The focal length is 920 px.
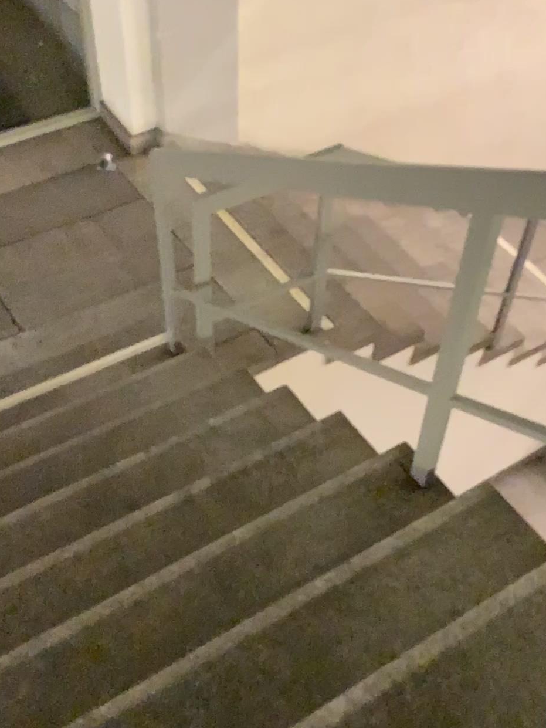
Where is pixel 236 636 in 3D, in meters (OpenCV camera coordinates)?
(-0.08, 0.56, 1.88)

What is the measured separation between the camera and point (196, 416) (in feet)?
10.0

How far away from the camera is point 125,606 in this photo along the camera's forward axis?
2156 millimetres

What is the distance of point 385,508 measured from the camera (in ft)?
7.46

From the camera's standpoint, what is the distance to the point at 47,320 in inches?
160

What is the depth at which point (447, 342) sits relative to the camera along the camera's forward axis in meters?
1.95

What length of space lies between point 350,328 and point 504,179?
9.15 ft

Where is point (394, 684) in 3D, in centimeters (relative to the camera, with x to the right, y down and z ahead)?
(22, 58, 166)

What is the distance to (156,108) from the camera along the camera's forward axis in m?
4.76

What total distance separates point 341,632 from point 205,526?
59cm

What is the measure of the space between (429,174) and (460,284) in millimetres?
232

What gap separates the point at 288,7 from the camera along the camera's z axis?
484cm

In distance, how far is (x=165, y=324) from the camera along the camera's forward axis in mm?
3482

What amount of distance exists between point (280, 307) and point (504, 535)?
1859 mm

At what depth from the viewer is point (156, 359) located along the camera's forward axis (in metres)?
3.74

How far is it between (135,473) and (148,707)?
1033 millimetres

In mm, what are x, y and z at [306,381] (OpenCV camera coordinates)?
(144, 76, 3958)
